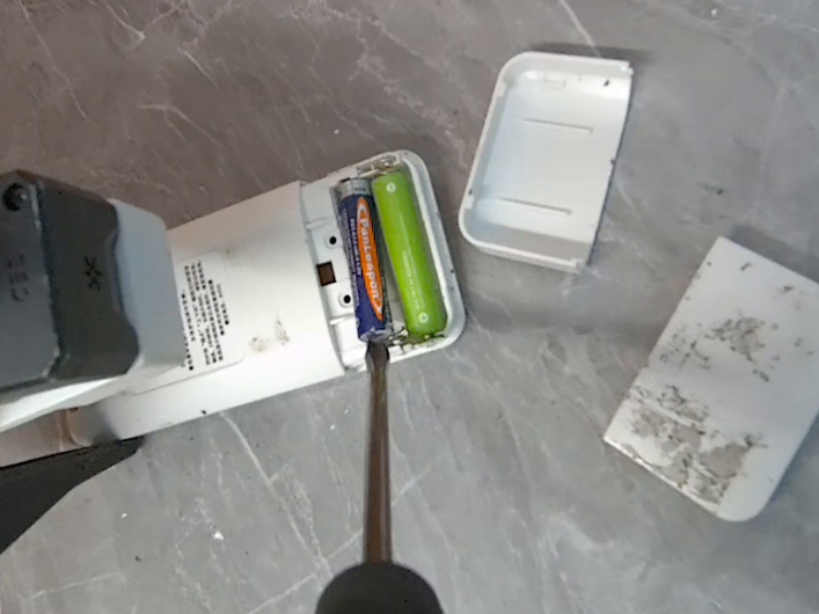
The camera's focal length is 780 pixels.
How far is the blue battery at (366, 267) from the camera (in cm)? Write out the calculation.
True size ≈ 4.4 cm
Edge pixels: (347, 180), (383, 342)
Size in pixels = √((383 - 347)² + (342 - 180)²) = 166 px
Distance = focal length × true size / size in pixels = 780 × 4.4 / 166 = 20.7 cm
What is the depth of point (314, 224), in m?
0.222
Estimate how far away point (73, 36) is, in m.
0.319
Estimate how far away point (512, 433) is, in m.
0.207
